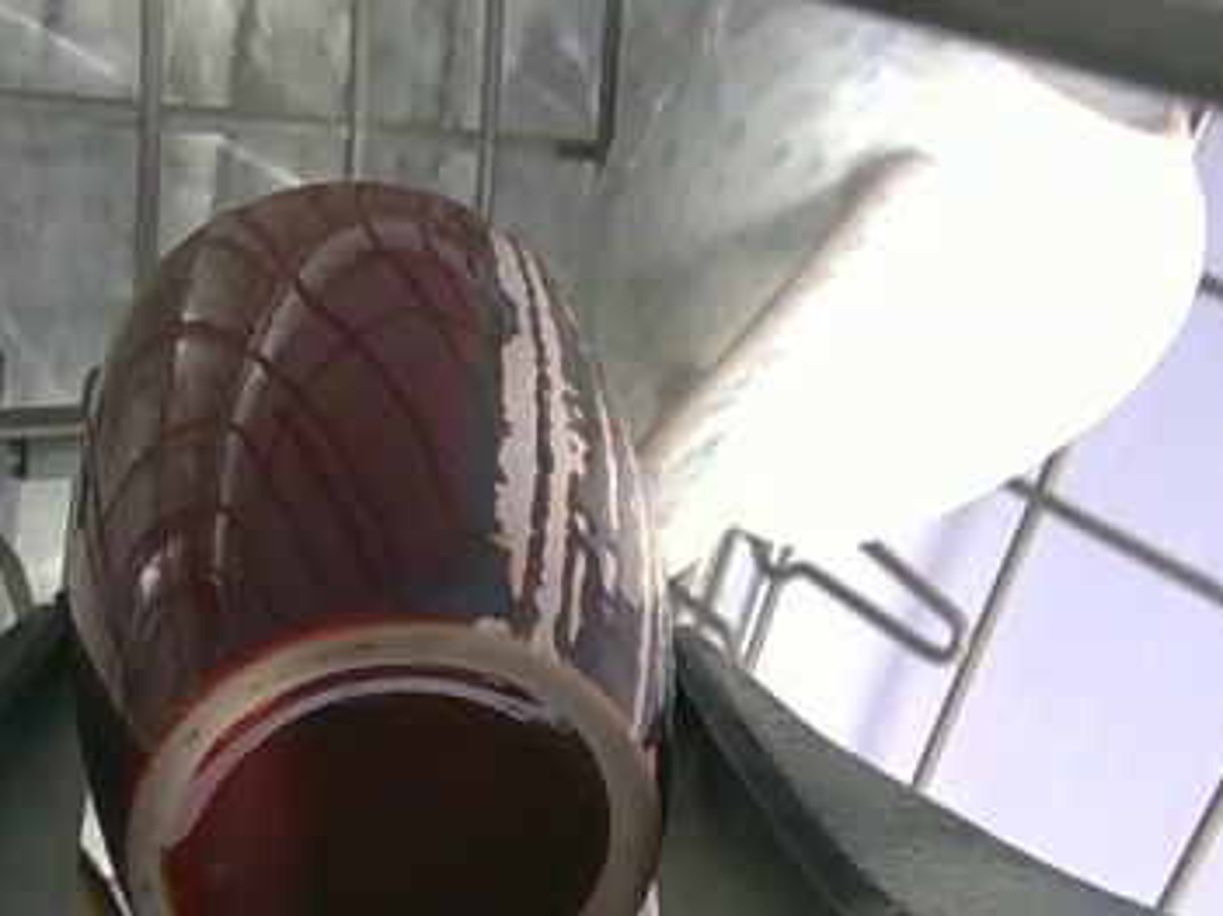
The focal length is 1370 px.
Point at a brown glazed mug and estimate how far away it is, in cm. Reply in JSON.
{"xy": [374, 621], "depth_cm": 10.5}
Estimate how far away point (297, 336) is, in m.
0.125
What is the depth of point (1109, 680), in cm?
35.0
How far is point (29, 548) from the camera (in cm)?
29.1
